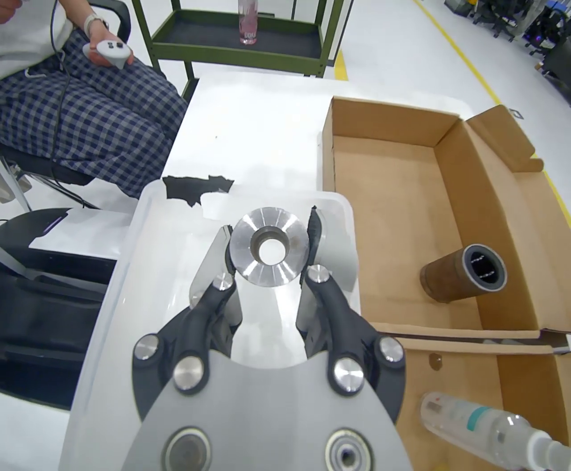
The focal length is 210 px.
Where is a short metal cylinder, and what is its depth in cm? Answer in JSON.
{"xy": [451, 272], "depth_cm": 22.3}
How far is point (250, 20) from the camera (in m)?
0.799
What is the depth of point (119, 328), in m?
0.168
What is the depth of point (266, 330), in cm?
23.9
